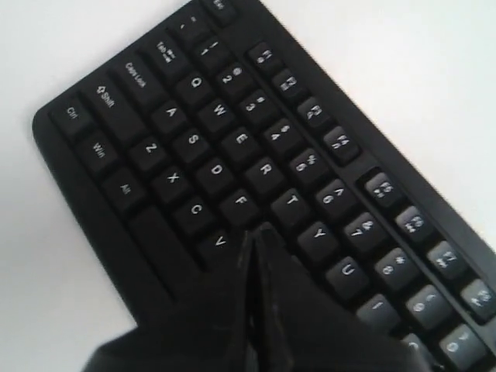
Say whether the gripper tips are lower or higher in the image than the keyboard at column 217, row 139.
Lower.
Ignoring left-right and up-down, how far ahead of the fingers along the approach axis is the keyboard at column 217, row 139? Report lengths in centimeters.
7.8 centimeters.
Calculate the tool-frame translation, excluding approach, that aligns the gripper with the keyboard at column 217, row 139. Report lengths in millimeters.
15 millimeters to the left, 23 millimeters up.
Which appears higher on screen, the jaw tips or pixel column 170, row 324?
The jaw tips.
